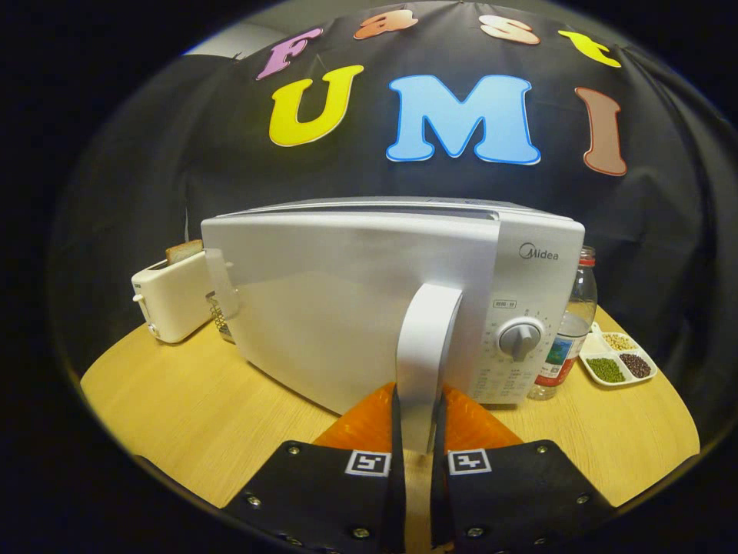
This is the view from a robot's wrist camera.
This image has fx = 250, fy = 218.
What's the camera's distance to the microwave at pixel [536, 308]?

About 160 mm from the camera.

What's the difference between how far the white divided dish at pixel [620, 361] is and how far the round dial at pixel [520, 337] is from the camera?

Roughly 43 mm farther from the camera.

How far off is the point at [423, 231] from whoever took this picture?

Maybe 109 mm.

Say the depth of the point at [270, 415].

Roughly 254 mm.

